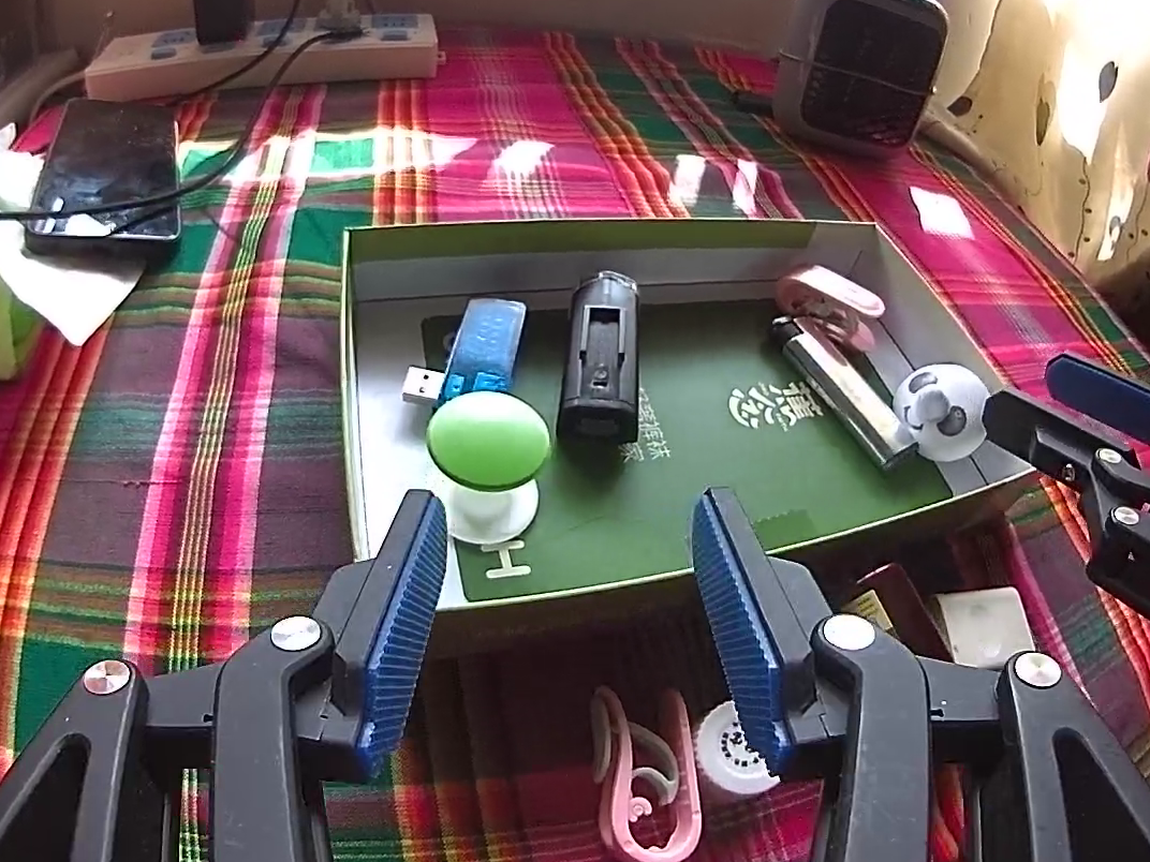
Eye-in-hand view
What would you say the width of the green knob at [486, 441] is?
34 mm.
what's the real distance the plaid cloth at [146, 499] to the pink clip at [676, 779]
176 mm.
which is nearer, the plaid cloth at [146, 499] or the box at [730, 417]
The plaid cloth.
